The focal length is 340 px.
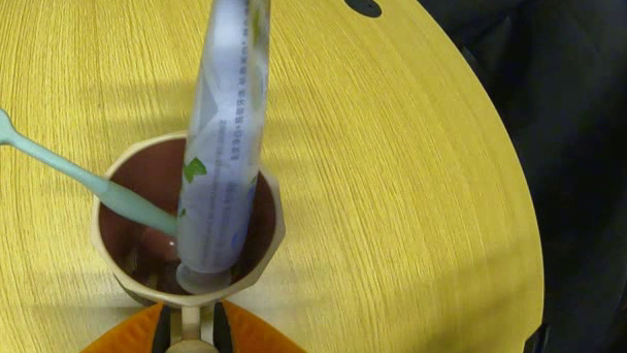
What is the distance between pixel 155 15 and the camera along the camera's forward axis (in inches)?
11.44

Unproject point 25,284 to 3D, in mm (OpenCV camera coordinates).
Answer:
(-220, 105, 175)

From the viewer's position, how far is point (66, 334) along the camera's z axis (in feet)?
0.584

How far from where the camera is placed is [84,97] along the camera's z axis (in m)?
0.240

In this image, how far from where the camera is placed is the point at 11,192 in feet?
0.624

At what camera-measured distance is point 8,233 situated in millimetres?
180

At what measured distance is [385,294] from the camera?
0.965ft

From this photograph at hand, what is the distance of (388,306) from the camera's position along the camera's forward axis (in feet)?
0.959

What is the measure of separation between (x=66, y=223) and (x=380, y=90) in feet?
1.166

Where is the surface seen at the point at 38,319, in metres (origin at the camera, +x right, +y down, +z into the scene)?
(-0.205, 0.137, 0.171)

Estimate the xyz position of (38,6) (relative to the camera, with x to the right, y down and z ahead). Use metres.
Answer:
(-0.299, -0.240, 0.238)

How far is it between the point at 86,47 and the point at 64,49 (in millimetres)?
25

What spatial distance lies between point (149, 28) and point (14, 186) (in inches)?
9.03

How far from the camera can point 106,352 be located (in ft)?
0.243

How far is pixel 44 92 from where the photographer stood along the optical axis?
0.225 meters
